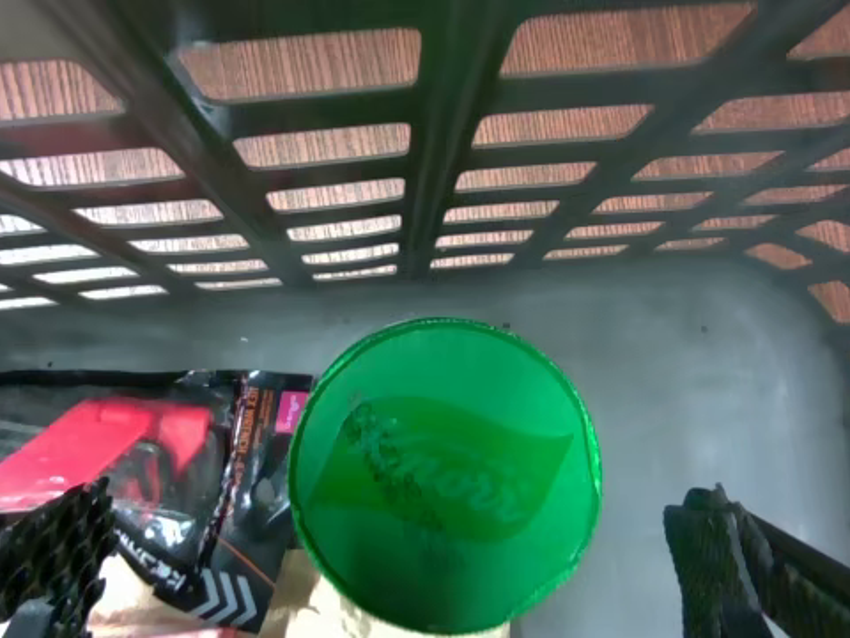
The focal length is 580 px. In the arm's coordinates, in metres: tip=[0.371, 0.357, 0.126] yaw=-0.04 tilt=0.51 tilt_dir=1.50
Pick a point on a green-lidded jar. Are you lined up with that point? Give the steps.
Green-lidded jar: pixel (447, 481)
Spot straight below the gripper: (383, 491)
Error right in the image ≈ 0.013 m
Error up in the image ≈ 0.003 m
Image right, in the arm's axes = (cos(yaw), sin(yaw)) = (cos(-0.04), sin(-0.04)) = (0.999, -0.040)
Image up, in the arm's axes = (-sin(yaw), cos(yaw)) = (0.040, 0.999)
Move = error right × image right + error up × image up = 0.013 × (0.999, -0.040) + 0.003 × (0.040, 0.999) = (0.013, 0.002) m
Target = tip + move = (0.371, 0.357) + (0.013, 0.002) = (0.384, 0.359) m
Distance to move = √(0.013² + 0.002²) = 0.013 m
Lined up (within 0.02 m)? 0.013 < 0.02, so yes
